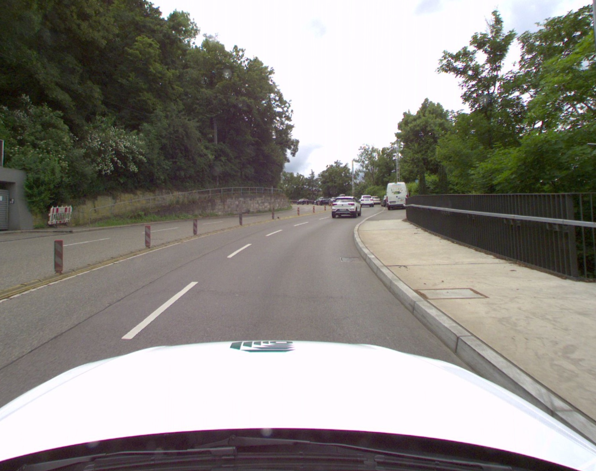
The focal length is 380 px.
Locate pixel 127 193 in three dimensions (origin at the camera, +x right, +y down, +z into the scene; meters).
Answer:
(-11.69, -2.76, 24.74)

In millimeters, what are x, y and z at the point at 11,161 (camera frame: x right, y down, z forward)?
(-13632, -3444, 16536)

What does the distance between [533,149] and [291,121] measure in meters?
45.2

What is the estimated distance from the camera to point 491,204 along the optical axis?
8.99 meters

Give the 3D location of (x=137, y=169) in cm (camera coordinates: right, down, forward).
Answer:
(-1061, -424, 2380)

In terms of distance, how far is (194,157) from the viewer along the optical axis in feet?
102

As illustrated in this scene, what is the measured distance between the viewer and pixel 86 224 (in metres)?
20.5

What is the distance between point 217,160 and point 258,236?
73.7 ft

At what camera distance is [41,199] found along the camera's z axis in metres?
17.4

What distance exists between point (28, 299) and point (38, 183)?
14574 mm

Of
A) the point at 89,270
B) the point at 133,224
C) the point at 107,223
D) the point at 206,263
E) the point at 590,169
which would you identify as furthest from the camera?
the point at 133,224

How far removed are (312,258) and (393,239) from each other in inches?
138

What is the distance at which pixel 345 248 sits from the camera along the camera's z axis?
39.1 ft

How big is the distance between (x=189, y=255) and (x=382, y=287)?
5.55 meters

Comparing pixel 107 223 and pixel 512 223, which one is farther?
pixel 107 223

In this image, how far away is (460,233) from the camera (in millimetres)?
10981

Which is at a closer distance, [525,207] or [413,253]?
[525,207]

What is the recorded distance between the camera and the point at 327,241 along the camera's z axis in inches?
543

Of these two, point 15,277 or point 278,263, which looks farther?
point 278,263

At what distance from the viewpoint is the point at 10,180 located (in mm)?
15997

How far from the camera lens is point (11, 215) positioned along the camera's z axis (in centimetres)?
1632

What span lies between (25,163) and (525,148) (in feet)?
65.1

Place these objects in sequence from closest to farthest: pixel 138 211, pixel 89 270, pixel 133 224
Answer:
1. pixel 89 270
2. pixel 133 224
3. pixel 138 211
